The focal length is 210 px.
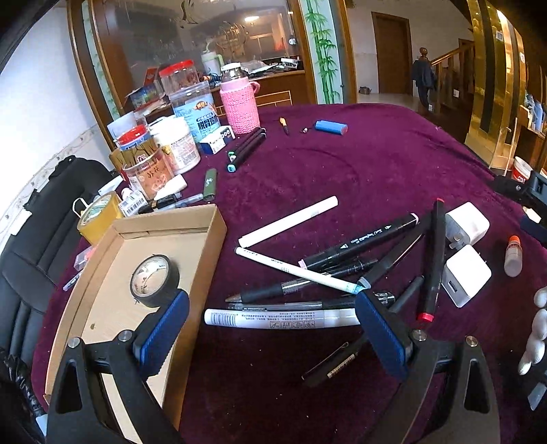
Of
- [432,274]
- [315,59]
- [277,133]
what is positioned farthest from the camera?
[315,59]

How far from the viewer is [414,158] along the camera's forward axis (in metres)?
0.300

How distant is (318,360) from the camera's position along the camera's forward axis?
0.135m

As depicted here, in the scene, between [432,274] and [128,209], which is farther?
[128,209]

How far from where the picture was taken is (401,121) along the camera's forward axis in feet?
1.397

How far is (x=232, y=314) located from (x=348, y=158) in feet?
0.974

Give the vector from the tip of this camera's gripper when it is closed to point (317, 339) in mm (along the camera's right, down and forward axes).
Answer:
(36, 52, 17)

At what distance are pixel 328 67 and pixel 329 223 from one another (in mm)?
1267

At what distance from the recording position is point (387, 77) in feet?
10.353

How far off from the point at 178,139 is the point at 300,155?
0.234 m

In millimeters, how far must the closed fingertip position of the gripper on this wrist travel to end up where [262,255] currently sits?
76

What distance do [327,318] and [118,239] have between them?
31.8 centimetres

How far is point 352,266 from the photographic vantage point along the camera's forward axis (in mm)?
177

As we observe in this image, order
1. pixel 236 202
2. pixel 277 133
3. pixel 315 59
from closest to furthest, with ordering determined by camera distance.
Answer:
pixel 236 202 < pixel 277 133 < pixel 315 59

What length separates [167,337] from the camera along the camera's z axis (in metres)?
0.079

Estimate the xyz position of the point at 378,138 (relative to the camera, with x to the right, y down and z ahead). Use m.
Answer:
(0.217, -0.186, 0.362)

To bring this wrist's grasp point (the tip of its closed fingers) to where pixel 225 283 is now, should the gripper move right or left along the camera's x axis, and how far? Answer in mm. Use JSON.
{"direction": "left", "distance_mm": 46}

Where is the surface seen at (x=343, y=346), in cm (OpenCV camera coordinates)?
(5.5, 9.0, 13.7)

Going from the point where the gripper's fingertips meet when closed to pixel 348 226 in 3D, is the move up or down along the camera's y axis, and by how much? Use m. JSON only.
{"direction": "up", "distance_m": 0.038}

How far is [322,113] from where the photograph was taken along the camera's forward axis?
0.505 meters

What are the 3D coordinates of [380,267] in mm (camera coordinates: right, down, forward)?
(95, 33, 165)

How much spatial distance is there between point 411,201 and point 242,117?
1.312 ft

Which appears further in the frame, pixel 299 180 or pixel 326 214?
pixel 299 180

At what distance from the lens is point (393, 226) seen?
0.631 feet

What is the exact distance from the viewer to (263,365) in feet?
0.457

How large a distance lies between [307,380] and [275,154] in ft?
1.150

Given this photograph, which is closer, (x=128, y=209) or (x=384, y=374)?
(x=384, y=374)
